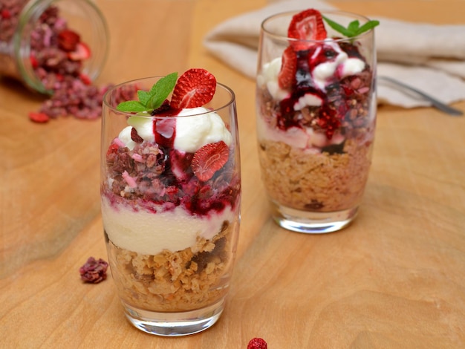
the sliced strawberry at (194, 89) width (real) = 1.9 cm
breadth of the dessert in glass at (170, 197) = 7.0 cm
the sliced strawberry at (194, 89) depth = 54.6 cm
the sliced strawberry at (194, 89) tip-to-tip length = 2.6 cm
the dessert in glass at (170, 197) span = 13.1 cm
